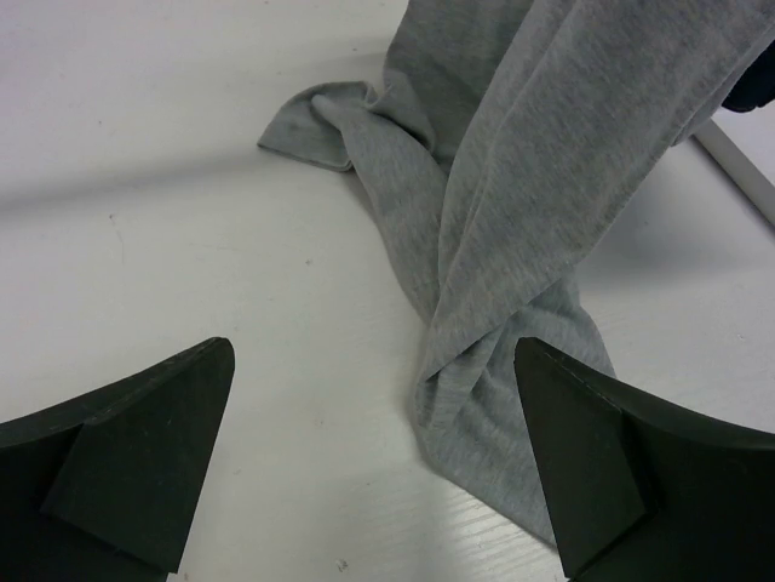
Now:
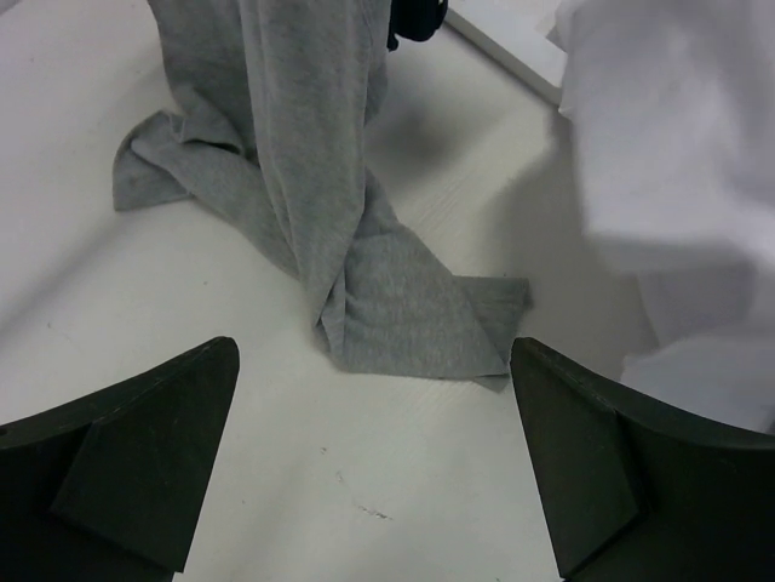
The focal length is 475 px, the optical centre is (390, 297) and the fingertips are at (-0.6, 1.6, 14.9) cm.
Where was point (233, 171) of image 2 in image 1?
[412, 160]
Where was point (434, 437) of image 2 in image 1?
out of view
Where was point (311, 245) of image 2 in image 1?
[479, 274]
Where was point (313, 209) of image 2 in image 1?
[509, 228]
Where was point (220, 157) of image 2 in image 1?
[406, 141]
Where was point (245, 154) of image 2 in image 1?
[433, 153]
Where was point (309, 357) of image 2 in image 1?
[390, 419]
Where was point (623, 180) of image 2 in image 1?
out of view
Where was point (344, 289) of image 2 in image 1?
[491, 351]
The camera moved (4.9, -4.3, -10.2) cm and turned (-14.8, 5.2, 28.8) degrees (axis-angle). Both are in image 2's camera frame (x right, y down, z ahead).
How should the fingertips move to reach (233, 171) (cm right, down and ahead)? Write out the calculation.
Same point in image 1: (412, 160)
Lens distortion: small
Corrected for the turn = (412, 160) rotated by (14.8, -5.2, -28.8) degrees = (260, 36)
Parallax in y = 36 - 171 = -135 px
Pixels from centre = 36 - 297 = -261 px
Depth = (focal length * move down - pixels from centre * move ahead) / parallax = (475 * (-4.3) - (-261) * (-10.2)) / (-135) = (-2042.5 - 2662.2) / (-135) = -4704.7 / (-135) = 34.8 cm
Right of the camera = (x - centre x) * depth / focal length = (233 - 390) * 34.8 / 475 = -11.5 cm
Down from the camera = (y - centre y) * depth / focal length = (171 - 297) * 34.8 / 475 = -9.2 cm
Offset = (right, down, depth) - fingertips = (-11.5, -9.2, 34.8) - (-0.6, 1.6, 14.9) = (-10.9, -10.8, 19.9) cm
Between the fingers? no
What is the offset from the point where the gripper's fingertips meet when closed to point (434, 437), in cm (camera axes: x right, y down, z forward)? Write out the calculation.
Same point in image 1: out of view, so can't triangulate
Estimated depth: about 30.8 cm
Right of the camera = (x - centre x) * depth / focal length = (434 - 390) * 30.8 / 475 = 2.9 cm
Down from the camera = (y - centre y) * depth / focal length = (437 - 297) * 30.8 / 475 = 9.1 cm
Offset = (right, down, depth) - fingertips = (2.9, 9.1, 30.8) - (-0.6, 1.6, 14.9) = (3.5, 7.5, 15.9) cm
Between the fingers? no
